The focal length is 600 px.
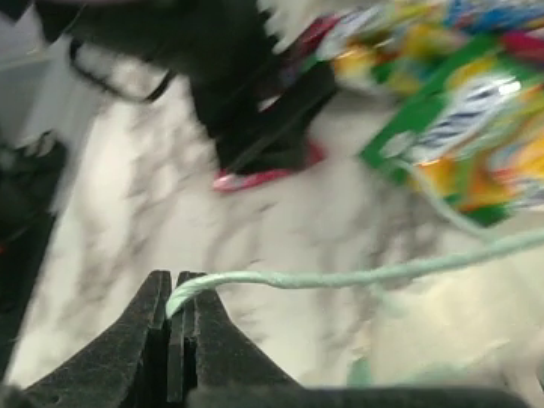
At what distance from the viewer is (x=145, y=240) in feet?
1.683

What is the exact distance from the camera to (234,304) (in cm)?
45.0

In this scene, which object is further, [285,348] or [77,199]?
[77,199]

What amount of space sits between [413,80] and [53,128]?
0.388m

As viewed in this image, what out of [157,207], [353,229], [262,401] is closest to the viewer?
[262,401]

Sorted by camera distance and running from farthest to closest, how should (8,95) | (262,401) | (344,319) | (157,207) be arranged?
(8,95), (157,207), (344,319), (262,401)

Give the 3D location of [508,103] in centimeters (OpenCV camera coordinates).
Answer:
(16.8, -7.2, 44.6)

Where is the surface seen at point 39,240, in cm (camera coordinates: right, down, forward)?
(-22.3, 3.5, 55.0)

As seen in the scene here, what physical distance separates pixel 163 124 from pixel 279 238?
0.197 meters

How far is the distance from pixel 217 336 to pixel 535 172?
0.345 meters

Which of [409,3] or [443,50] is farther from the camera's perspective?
[409,3]

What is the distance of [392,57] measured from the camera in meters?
0.493

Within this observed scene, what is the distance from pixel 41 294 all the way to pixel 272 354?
230 mm

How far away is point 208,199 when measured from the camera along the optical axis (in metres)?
0.516

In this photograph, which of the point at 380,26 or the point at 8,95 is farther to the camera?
the point at 8,95

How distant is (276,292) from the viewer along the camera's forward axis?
44.5cm

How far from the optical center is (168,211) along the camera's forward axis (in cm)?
52.3

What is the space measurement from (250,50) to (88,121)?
0.347m

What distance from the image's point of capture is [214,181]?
1.709 feet

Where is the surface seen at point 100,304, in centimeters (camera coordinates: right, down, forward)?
(-14.5, 8.5, 48.8)

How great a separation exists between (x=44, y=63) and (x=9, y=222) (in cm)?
27.6

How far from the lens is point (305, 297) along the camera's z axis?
43.6 cm

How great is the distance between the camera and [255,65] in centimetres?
34.6
